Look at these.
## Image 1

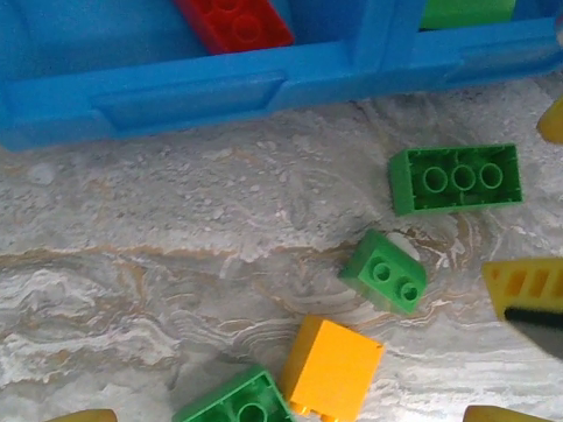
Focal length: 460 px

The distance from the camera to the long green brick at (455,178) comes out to 23.9cm.
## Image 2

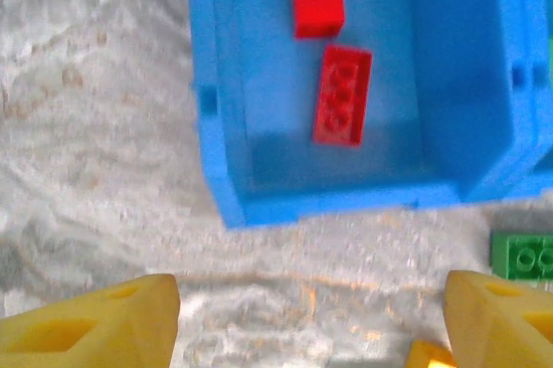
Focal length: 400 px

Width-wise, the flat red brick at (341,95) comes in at 3.3cm.
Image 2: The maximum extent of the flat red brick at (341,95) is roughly 6.6cm.
